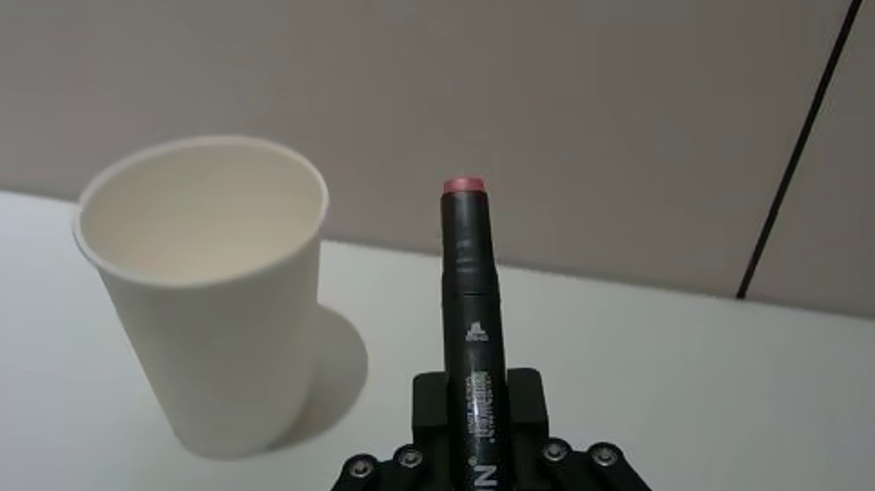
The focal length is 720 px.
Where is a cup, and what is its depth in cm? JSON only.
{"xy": [220, 312], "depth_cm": 23.7}
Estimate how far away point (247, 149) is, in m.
0.293
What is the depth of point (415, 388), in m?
0.161
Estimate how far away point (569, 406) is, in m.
0.329
